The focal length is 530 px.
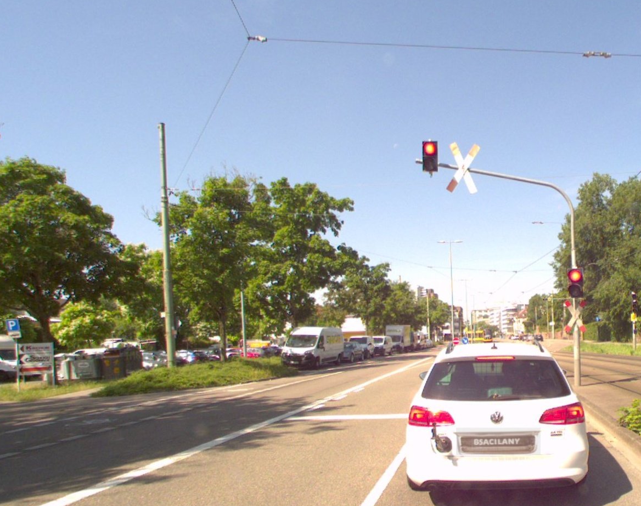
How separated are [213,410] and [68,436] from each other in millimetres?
2959

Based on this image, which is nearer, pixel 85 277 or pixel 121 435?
pixel 121 435

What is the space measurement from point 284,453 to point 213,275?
751 inches

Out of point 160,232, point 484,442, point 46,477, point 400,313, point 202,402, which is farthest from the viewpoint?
point 400,313

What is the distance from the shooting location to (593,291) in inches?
1915

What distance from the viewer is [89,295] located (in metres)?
30.8

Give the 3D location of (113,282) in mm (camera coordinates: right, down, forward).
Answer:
(-9884, 1743, 31676)

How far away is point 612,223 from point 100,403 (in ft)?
167

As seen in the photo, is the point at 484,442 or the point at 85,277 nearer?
the point at 484,442

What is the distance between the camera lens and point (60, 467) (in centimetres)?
773

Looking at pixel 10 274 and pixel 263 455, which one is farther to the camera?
pixel 10 274

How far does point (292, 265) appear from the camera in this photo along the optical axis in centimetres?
3283

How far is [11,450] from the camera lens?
10.1 meters

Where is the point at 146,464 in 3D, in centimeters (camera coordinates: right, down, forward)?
(-202, 258, 712)

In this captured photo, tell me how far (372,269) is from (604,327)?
29.0 metres

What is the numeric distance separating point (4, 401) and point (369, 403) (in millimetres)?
15660

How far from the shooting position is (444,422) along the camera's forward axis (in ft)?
14.9

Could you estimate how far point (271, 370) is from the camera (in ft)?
89.0

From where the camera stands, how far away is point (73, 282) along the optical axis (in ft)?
102

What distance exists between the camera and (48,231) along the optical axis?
25.7 meters

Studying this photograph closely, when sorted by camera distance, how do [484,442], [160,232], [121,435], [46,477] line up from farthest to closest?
[160,232] > [121,435] > [46,477] > [484,442]

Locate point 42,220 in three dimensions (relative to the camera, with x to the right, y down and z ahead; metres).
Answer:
(-10.40, -1.03, 25.92)

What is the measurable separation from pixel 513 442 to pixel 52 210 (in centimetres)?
2540
